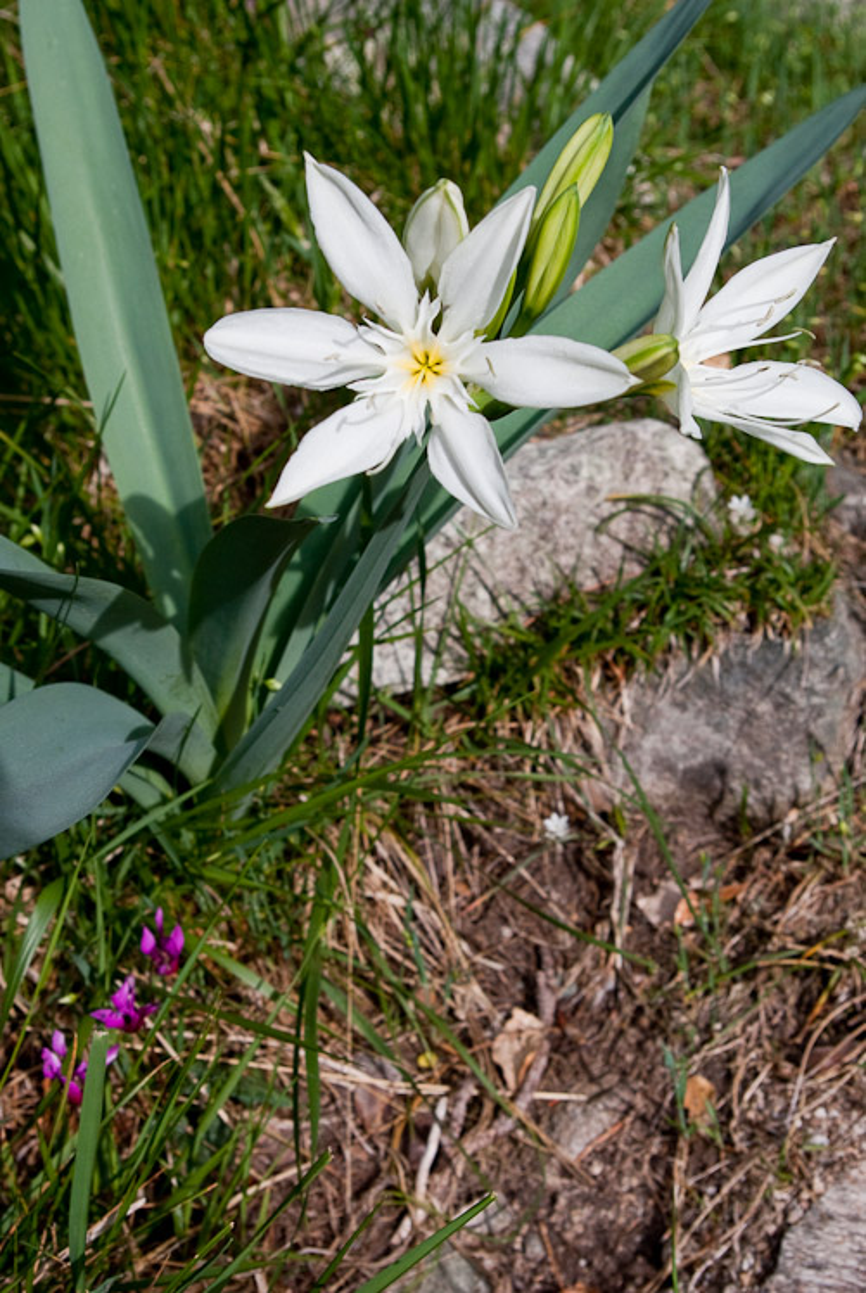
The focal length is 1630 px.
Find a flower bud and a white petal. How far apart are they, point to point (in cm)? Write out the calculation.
Flower bud: pixel (552, 251), depth ≈ 43.0 cm
White petal: pixel (292, 348), depth ≈ 41.9 cm
Gap across the image ≈ 7.3 cm
Depth gap = 43.0 - 41.9 = 1.1 cm
Straight-line distance = √(gap across the image² + depth gap²) = √(7.3² + 1.1²) = 7.4 cm
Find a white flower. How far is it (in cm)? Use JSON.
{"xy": [412, 353], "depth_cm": 43.3}
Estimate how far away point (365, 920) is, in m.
0.626
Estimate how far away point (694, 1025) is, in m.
0.633
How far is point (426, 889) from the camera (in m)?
0.636
